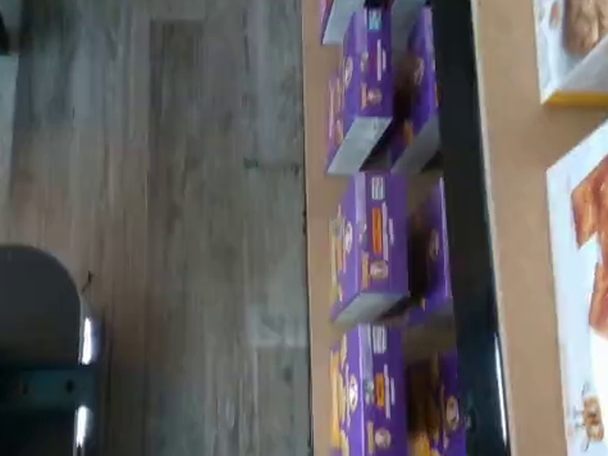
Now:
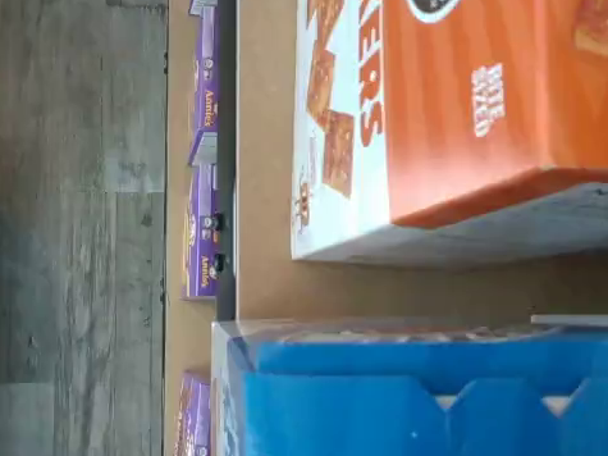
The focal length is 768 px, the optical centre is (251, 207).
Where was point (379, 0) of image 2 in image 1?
out of view
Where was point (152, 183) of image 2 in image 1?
[292, 338]
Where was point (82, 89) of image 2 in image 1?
[224, 247]
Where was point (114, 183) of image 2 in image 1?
[255, 339]
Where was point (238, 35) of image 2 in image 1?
[494, 249]
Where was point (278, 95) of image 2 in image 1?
[539, 305]
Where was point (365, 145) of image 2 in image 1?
out of view
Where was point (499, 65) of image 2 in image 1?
out of view
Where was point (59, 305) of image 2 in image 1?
out of view
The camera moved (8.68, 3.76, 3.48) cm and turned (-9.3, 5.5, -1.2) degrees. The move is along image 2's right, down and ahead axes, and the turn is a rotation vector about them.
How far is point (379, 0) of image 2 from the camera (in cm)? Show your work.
In image 1: out of view, so can't triangulate
Estimated depth ≈ 21.6 cm
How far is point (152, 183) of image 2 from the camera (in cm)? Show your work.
In image 1: (292, 338)
Lens distortion: small
With the camera's turn undone = (292, 338) rotated by (9.3, -5.5, 1.2) degrees = (217, 212)
Shift in x = 217 - 152 = 65 px
Pixels from centre = 217 - 251 = -34 px
Depth = (focal length * move right - pixels from centre * move ahead) / shift = (768 * 8.68 - (-34) * 3.48) / 65 = (6666.24 - (-118.32)) / 65 = 6784.56 / 65 = 104.4 cm
